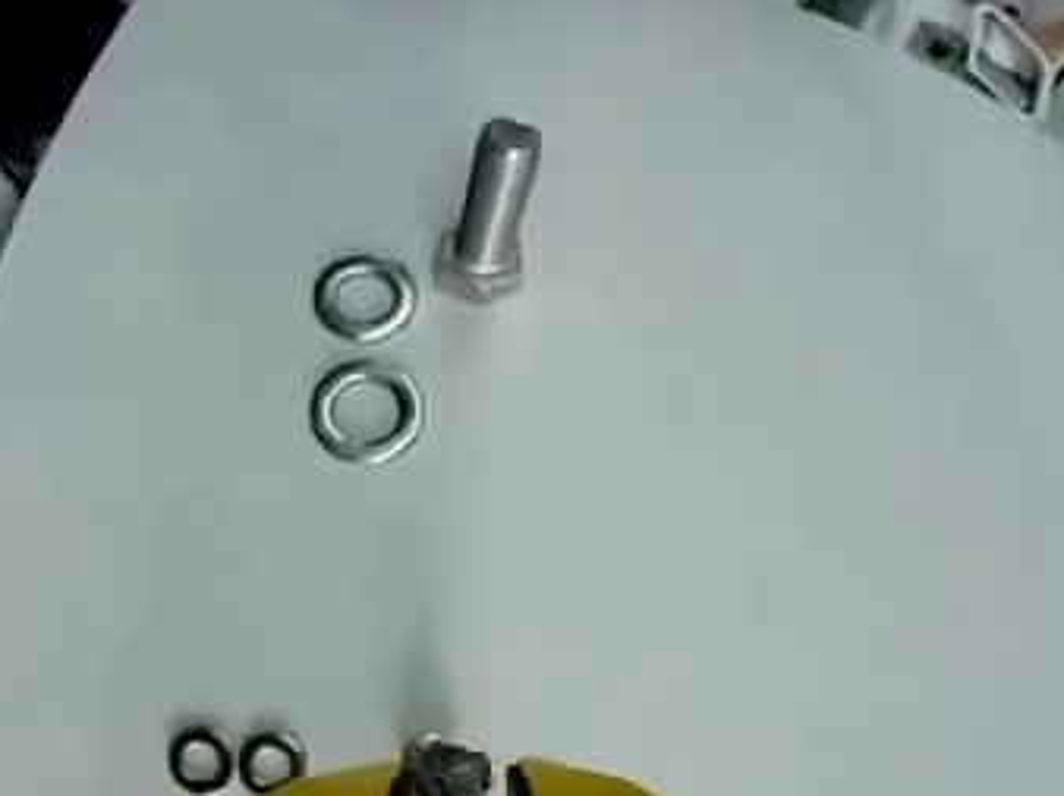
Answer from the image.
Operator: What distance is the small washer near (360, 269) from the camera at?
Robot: approximately 228 millimeters
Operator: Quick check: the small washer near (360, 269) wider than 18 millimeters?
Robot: yes
